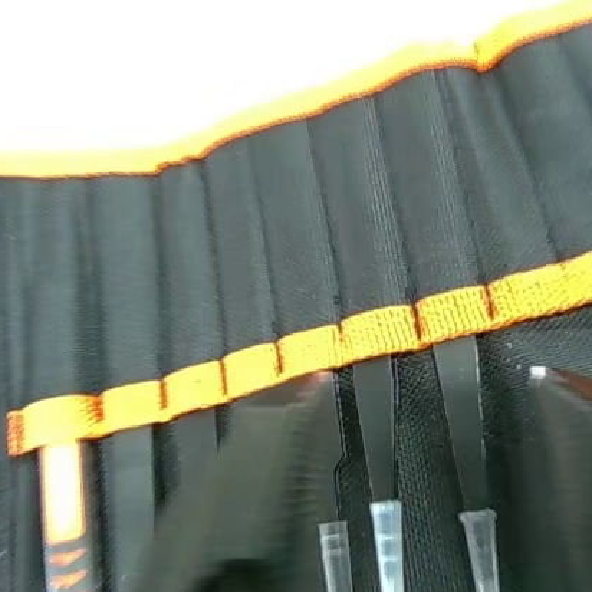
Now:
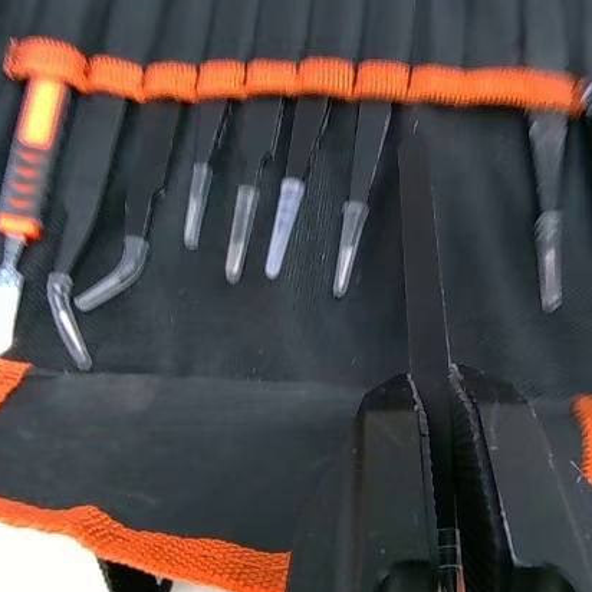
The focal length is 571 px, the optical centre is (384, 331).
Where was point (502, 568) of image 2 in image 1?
on the gripper
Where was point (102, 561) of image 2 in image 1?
out of view
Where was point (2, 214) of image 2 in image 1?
out of view
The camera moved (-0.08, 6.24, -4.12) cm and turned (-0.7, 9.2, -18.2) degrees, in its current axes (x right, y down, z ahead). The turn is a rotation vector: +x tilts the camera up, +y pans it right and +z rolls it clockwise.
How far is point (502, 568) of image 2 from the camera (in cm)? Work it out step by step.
Same point in image 1: it moves with the camera, so can't triangulate
Depth by eye ≈ 5.8 cm
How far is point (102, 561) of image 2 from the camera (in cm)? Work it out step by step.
Same point in image 1: out of view, so can't triangulate
Depth by eye ≈ 11.3 cm
